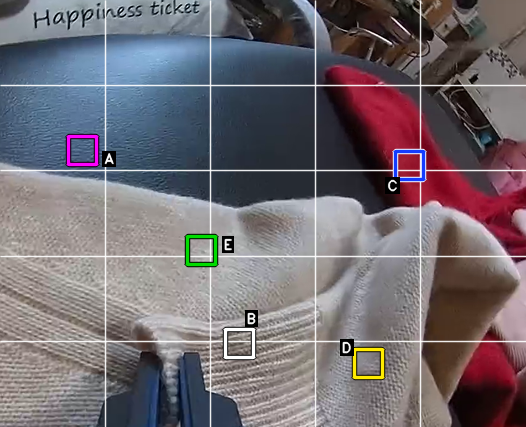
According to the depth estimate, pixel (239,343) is 13.1 cm from the camera.
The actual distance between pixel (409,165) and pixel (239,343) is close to 27.0 cm.
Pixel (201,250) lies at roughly 15.8 cm from the camera.
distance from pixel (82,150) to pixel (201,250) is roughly 7.4 cm
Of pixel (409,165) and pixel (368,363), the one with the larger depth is pixel (409,165).
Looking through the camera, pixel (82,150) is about 16.2 cm away.
